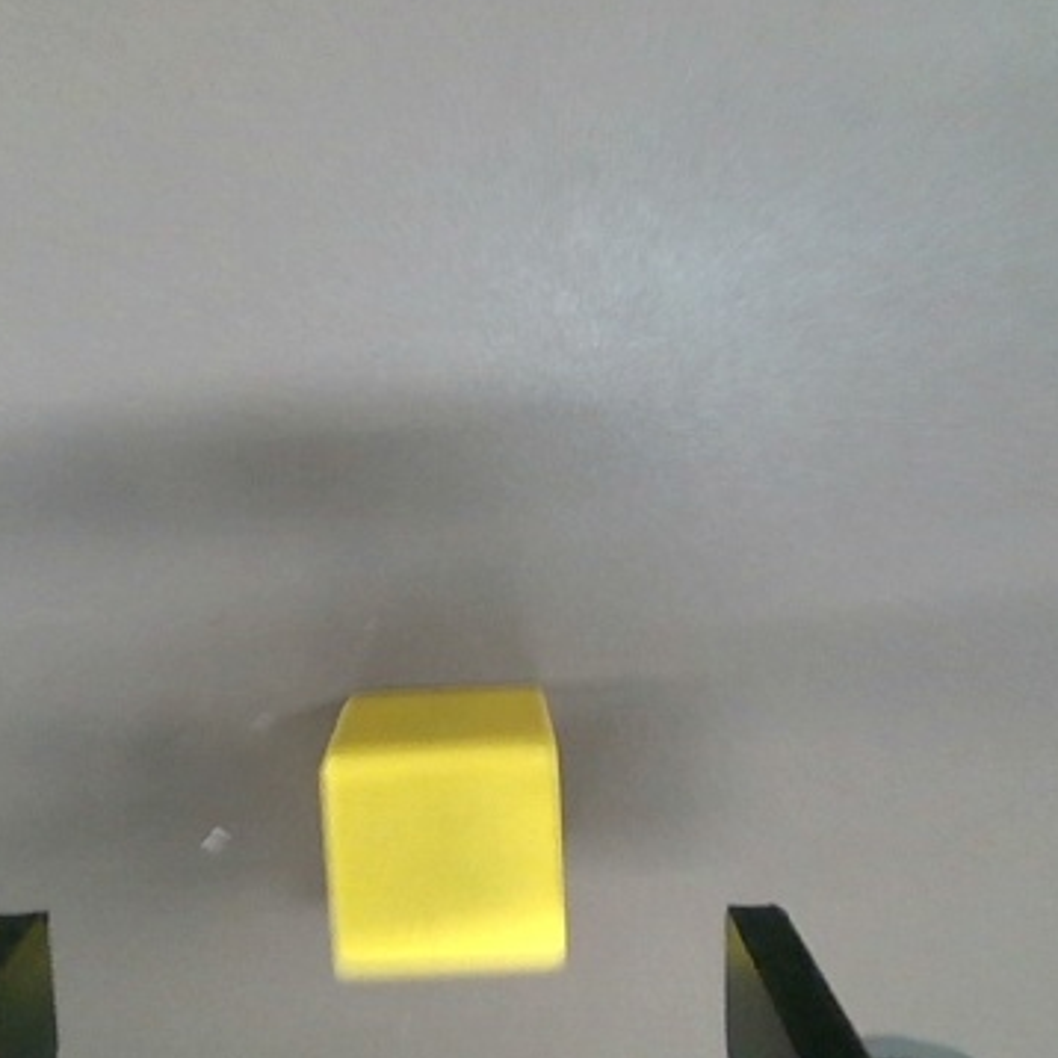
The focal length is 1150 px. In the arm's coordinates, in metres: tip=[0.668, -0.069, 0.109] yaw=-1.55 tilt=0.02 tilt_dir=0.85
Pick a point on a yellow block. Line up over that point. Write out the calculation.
Yellow block: at (441, 796)
Going straight down, the gripper lands at: (412, 791)
Error right in the image ≈ 0.005 m
Error up in the image ≈ -0.001 m
Image right, in the arm's axes = (cos(yaw), sin(yaw)) = (cos(-1.55), sin(-1.55)) = (0.021, -1.000)
Image up, in the arm's axes = (-sin(yaw), cos(yaw)) = (1.000, 0.021)
Move = error right × image right + error up × image up = 0.005 × (0.021, -1.000) + (-0.001) × (1.000, 0.021) = (-0.001, -0.005) m
New position = tip + move = (0.668, -0.069) + (-0.001, -0.005) = (0.667, -0.074) m
Length of the move = √((-0.001)² + (-0.005)²) = 0.005 m
Already lined up (within 0.02 m)? 0.005 < 0.02, so yes
